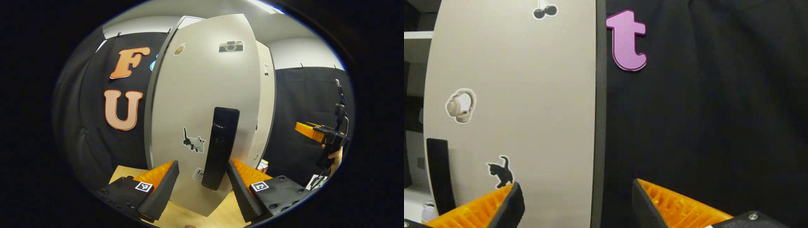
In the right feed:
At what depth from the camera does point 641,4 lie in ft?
2.61

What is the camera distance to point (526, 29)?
265mm

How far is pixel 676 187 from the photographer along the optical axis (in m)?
0.88

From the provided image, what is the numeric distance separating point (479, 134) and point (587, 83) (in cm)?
16.0

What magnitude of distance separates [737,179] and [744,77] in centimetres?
45.3

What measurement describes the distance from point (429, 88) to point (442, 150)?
9.7 cm

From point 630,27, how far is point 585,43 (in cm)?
53.7

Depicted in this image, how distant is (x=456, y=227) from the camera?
0.08 metres

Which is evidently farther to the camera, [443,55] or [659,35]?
[659,35]

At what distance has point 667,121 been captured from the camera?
2.756ft

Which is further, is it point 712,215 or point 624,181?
point 624,181

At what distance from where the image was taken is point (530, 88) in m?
0.27

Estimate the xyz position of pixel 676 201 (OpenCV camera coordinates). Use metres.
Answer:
(0.044, 0.061, 0.121)

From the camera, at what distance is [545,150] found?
0.897 feet

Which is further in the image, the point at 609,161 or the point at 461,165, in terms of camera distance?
the point at 609,161

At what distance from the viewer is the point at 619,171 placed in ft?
2.53

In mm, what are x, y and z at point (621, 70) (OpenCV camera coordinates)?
(55, -168, 753)

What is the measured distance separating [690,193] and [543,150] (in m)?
0.88

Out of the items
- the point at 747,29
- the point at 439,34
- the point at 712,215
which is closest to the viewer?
the point at 712,215

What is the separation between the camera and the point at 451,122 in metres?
0.23

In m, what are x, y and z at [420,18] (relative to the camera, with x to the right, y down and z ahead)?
(-0.583, -0.321, 0.451)

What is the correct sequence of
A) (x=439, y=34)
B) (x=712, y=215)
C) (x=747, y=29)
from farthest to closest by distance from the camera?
(x=747, y=29), (x=439, y=34), (x=712, y=215)

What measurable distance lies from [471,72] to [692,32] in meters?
0.95
